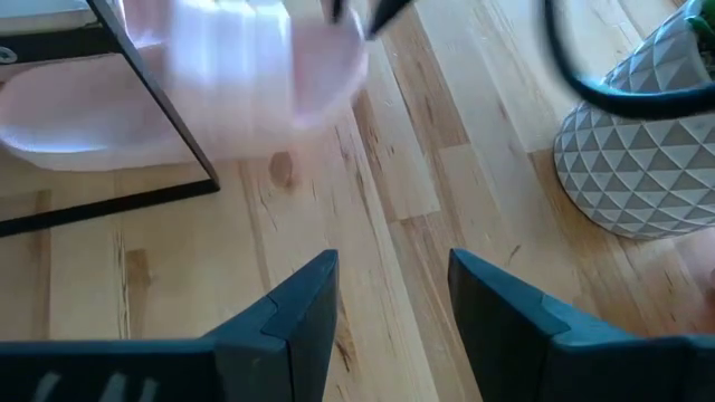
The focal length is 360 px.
> Still short of the light pink slide seen at (202,45) after the jaws advance 30 cm straight ahead? (yes/no)
no
> To point the jaws dead-on at the light pink slide seen at (202,45), how much should they move horizontally and vertically in the gripper's own frame? In cm, please.
11.8 cm left, 6.9 cm up
